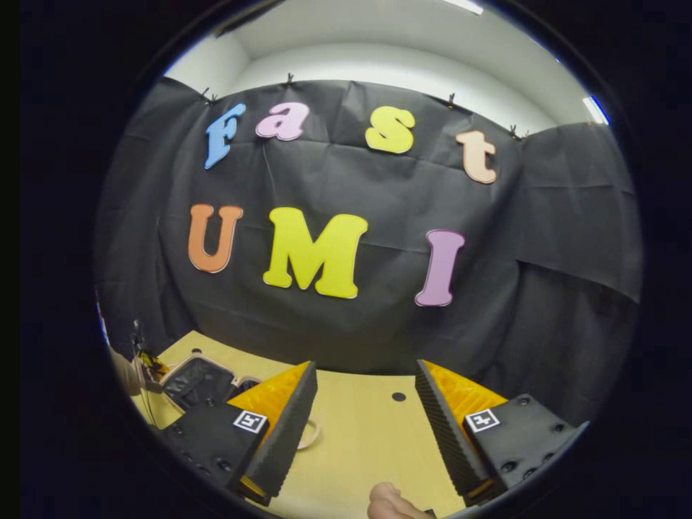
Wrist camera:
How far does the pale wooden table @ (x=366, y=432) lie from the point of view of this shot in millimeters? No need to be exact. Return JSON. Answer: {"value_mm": 513}
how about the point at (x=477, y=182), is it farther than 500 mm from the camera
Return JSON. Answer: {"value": true}
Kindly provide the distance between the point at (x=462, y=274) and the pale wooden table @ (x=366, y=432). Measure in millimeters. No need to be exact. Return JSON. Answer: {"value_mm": 749}
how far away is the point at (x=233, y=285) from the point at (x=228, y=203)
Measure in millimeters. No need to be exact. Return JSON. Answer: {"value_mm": 376}
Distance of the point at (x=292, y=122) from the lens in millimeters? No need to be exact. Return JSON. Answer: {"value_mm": 820}
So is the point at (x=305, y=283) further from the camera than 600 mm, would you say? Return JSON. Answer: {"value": true}
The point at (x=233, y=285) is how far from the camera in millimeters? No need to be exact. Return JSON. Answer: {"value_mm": 878}
